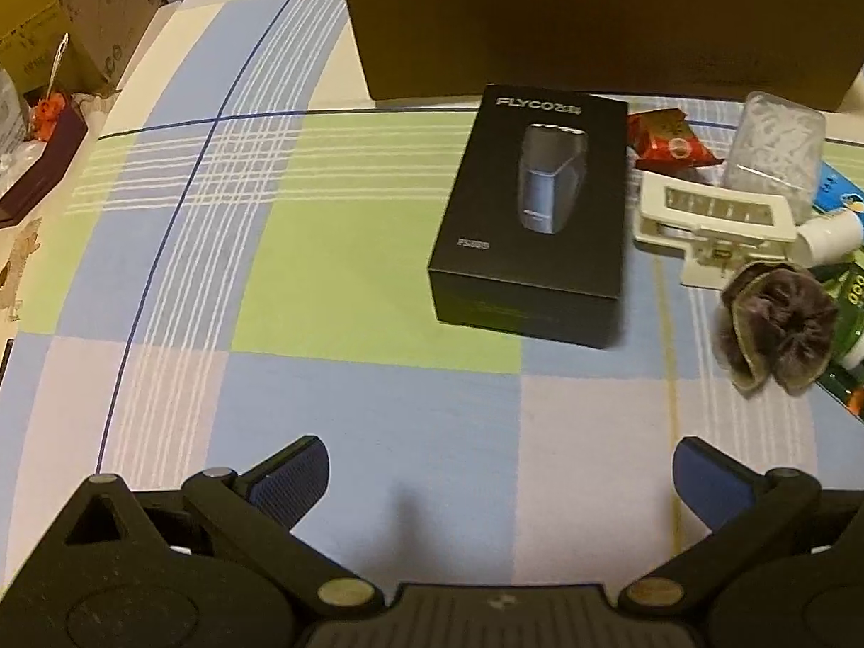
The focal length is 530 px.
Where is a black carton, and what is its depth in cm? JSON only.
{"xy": [533, 217], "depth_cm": 22.1}
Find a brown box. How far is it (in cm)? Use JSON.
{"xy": [618, 19], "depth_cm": 26.1}
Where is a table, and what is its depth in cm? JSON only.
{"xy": [229, 217], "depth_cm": 28.0}
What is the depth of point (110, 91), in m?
0.757
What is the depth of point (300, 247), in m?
0.269
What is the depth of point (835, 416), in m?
0.223
